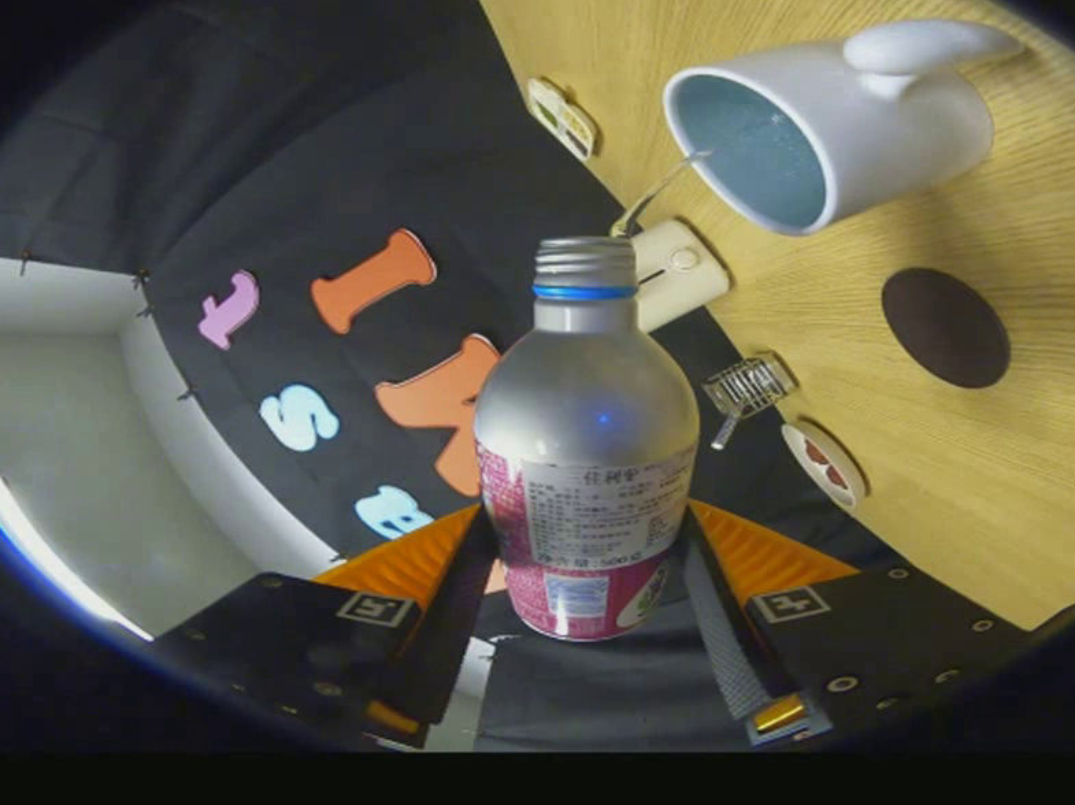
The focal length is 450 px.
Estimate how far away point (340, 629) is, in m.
0.06
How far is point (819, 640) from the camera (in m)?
0.06
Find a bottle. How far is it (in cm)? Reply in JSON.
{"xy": [586, 407], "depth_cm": 10.2}
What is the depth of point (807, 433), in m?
0.56
